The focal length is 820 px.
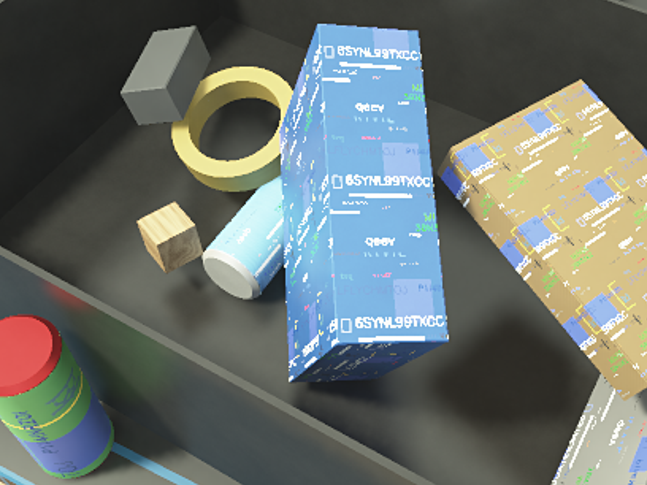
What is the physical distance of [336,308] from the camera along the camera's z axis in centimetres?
44.3

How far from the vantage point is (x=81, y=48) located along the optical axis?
2.313 feet

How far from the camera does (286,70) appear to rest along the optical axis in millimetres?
807

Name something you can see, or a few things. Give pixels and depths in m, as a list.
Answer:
- book [601, 235]: 0.495 m
- can [40, 395]: 0.480 m
- box [359, 208]: 0.463 m

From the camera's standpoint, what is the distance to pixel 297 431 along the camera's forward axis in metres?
0.42

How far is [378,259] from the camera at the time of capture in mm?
456

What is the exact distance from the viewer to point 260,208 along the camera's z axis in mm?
637

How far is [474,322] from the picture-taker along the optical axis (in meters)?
0.63

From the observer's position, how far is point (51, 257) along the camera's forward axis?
683 mm
